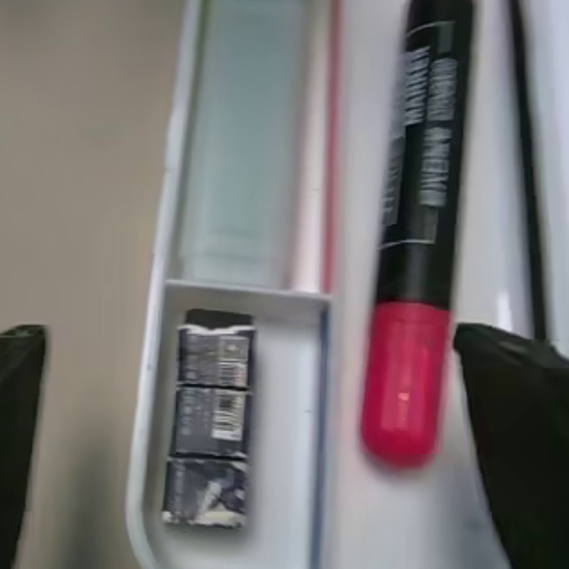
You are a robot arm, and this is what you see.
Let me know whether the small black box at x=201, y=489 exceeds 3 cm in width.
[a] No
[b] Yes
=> a
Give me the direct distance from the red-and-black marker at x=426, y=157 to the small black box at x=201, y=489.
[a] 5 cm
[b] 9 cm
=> b
